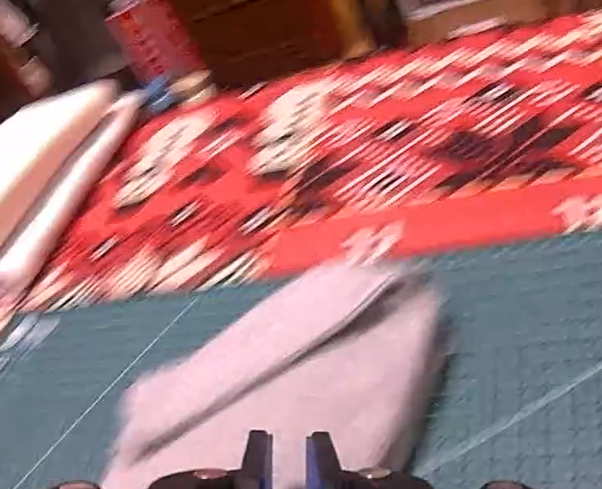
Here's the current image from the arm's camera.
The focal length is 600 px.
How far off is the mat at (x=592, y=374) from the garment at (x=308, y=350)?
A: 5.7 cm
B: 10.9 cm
B
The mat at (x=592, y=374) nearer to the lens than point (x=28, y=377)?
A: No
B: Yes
B
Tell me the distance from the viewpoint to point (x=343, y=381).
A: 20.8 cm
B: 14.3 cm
A
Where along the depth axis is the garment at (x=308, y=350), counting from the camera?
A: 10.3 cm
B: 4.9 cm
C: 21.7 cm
C
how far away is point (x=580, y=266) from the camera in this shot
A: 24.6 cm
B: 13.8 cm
A
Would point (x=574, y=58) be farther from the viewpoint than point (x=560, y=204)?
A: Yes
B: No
A
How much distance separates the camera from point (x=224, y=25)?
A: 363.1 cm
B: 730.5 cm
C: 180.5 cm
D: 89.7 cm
C
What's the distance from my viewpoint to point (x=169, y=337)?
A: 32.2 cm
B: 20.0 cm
A
